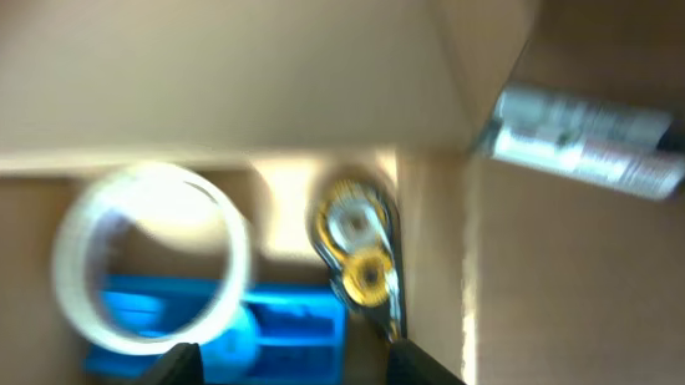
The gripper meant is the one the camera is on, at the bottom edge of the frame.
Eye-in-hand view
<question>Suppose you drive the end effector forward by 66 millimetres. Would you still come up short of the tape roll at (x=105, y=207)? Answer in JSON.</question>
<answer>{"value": true}</answer>
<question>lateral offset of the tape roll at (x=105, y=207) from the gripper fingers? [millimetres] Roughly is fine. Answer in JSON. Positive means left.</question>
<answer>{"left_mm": 98}</answer>
